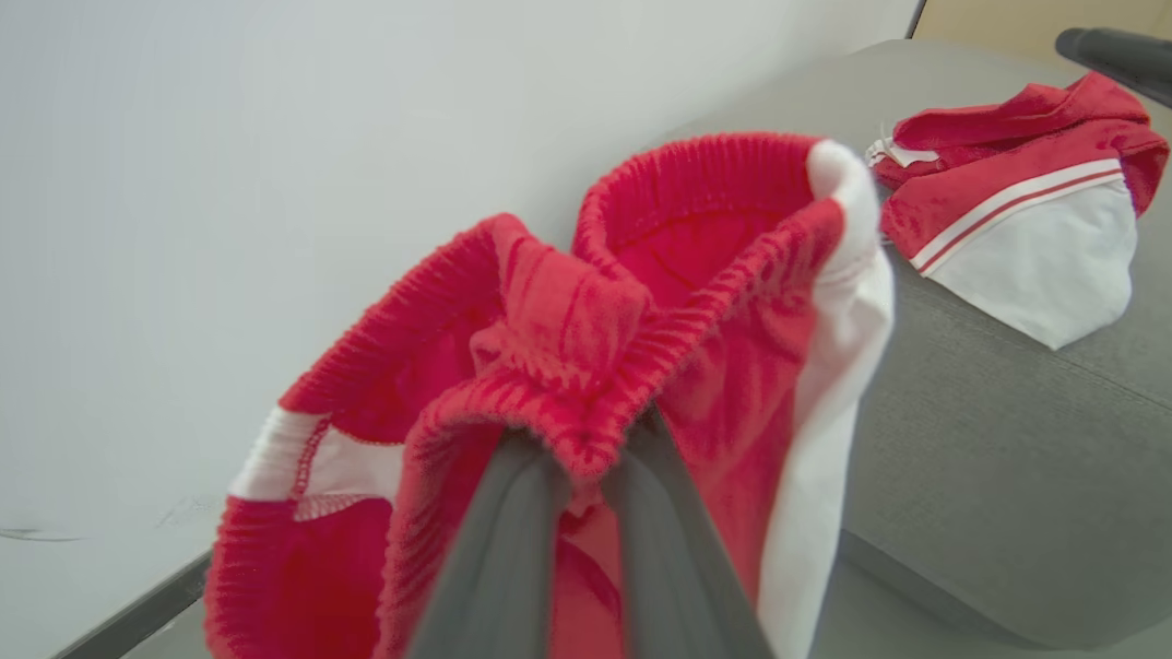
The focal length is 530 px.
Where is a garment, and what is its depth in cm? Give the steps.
Pixel: (1023, 176)
Opposite edges: (1004, 103), (1064, 344)
Size in pixels = √((1064 − 1004)² + (344 − 103)²) = 248 px
Actual size ≈ 16.2 cm
Depth = focal length × actual size / size in pixels = 530 × 16.2 / 248 = 34.6 cm
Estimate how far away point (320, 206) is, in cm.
38.6
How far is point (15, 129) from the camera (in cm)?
23.9
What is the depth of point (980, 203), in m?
0.339
